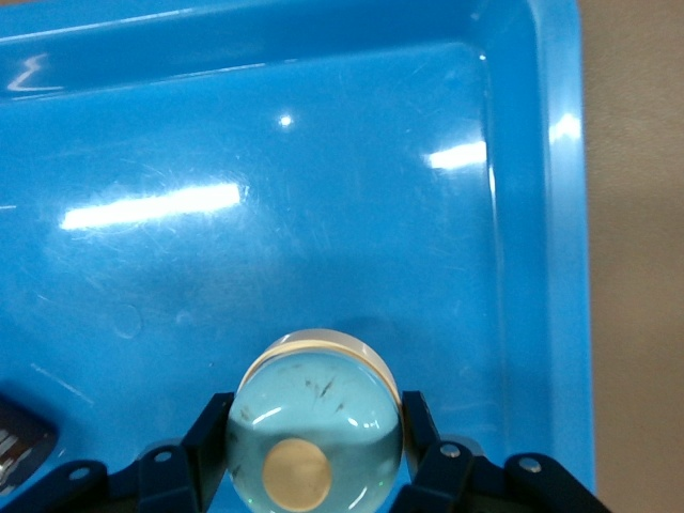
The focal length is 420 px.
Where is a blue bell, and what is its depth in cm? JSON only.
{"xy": [316, 434], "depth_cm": 11.6}
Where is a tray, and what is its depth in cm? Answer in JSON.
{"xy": [533, 214], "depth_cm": 14.9}
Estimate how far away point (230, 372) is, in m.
0.194
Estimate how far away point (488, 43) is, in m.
0.160
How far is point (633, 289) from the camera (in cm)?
17.1
